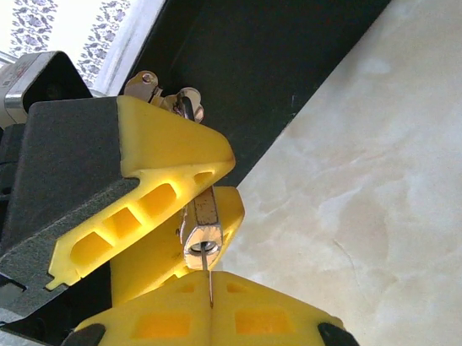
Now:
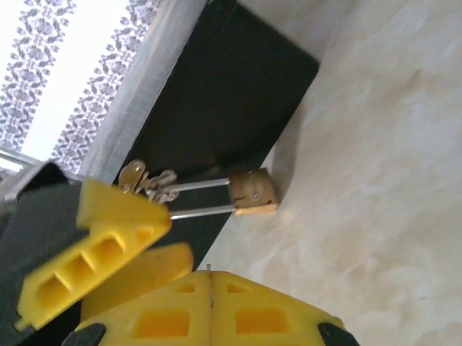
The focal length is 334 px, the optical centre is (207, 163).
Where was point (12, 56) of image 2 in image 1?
out of view
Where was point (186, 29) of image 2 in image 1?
out of view
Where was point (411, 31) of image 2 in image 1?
out of view
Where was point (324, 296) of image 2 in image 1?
[460, 263]
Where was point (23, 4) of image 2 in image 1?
out of view
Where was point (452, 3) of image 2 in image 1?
out of view
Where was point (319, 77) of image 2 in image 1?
out of view
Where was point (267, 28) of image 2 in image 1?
out of view
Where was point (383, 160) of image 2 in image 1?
out of view
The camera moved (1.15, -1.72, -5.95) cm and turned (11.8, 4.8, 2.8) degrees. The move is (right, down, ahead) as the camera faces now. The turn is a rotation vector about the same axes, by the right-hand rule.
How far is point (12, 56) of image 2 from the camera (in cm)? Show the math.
In image 1: out of view, so can't triangulate
Depth by eye ~ 58.3 cm
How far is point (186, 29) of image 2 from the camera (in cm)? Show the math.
In image 1: out of view, so can't triangulate
Depth by eye ~ 19.2 cm
